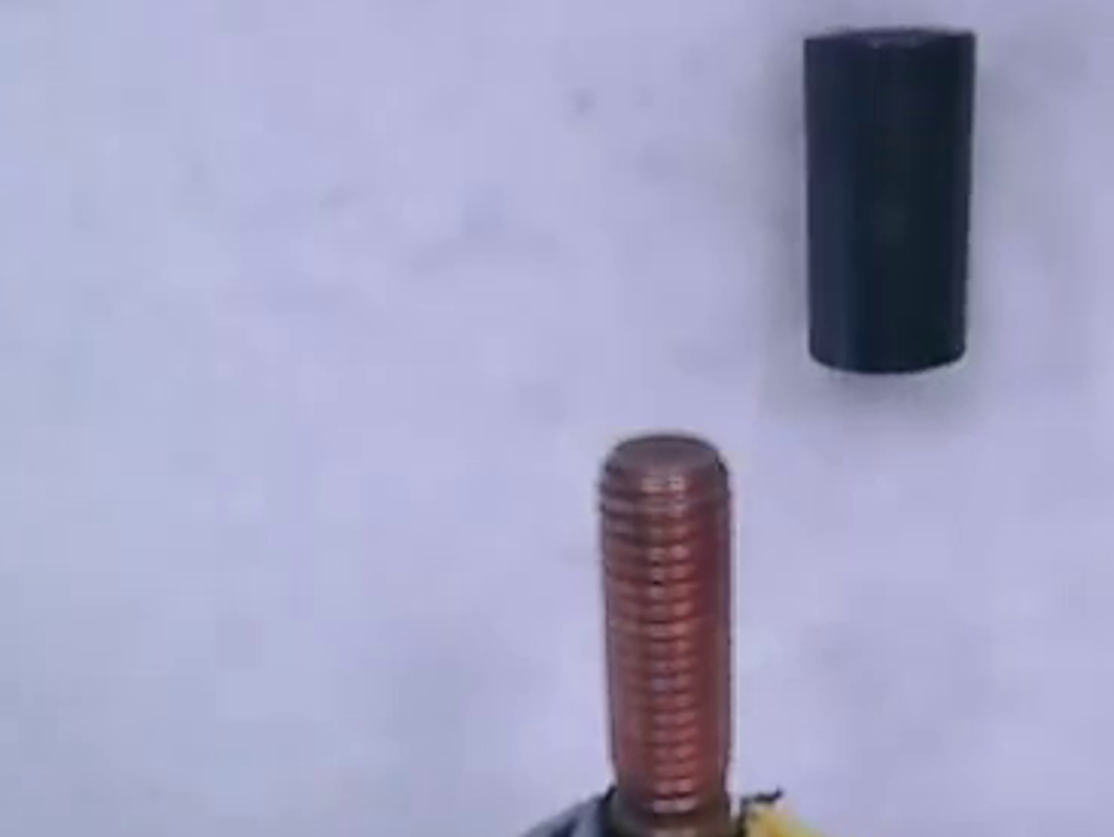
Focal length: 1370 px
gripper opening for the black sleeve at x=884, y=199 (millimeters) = 18
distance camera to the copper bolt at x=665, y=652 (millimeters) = 105
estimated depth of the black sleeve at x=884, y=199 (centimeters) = 14.5
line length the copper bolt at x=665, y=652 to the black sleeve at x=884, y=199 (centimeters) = 6.5
